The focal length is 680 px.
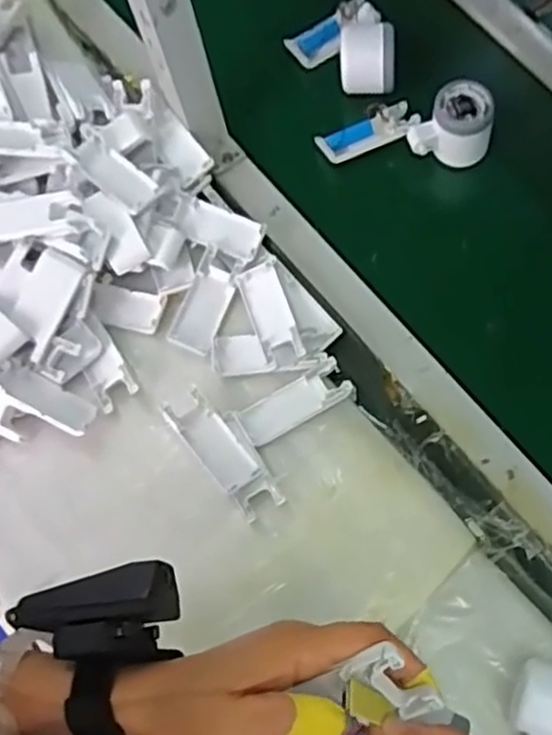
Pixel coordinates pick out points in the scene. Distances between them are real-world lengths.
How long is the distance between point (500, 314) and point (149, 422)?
0.428 metres

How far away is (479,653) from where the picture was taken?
0.508 meters

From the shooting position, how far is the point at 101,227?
2.291 feet

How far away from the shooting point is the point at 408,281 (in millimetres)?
825

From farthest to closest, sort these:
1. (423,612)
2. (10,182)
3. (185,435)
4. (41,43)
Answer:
(41,43) > (10,182) > (185,435) > (423,612)

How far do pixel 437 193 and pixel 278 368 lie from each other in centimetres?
28.1

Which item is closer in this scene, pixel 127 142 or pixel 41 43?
pixel 127 142

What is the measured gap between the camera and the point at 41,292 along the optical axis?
68.0 cm

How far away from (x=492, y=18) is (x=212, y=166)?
0.362m

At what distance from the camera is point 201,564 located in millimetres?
573

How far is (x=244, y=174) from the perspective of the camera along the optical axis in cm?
77.8

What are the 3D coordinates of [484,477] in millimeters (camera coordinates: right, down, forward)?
(187, 99, 584)

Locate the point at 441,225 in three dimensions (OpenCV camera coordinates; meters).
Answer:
(0.185, -0.145, 0.787)

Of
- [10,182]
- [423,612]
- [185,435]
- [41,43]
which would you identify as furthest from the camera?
[41,43]

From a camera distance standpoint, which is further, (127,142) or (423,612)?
(127,142)

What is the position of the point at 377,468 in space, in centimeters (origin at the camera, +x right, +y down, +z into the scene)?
(9.0, 9.1, 59.3)

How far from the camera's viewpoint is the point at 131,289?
0.717 meters

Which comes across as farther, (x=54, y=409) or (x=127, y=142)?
(x=127, y=142)

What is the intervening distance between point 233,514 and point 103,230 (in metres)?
0.287

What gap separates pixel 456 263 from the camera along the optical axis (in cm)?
80.2

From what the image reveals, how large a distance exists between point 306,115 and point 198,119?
0.379 feet

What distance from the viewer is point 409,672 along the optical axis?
0.286 meters

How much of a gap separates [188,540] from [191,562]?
0.021 metres
